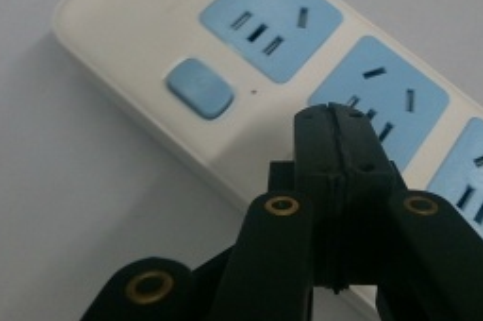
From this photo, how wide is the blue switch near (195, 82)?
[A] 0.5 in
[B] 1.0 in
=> A
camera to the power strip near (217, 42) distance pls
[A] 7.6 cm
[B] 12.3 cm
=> B
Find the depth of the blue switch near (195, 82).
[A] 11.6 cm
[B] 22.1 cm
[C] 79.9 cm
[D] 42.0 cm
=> A
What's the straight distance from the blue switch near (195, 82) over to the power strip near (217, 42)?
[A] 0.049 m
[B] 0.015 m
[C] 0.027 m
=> B
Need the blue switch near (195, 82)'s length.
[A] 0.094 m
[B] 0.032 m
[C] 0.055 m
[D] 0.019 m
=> D
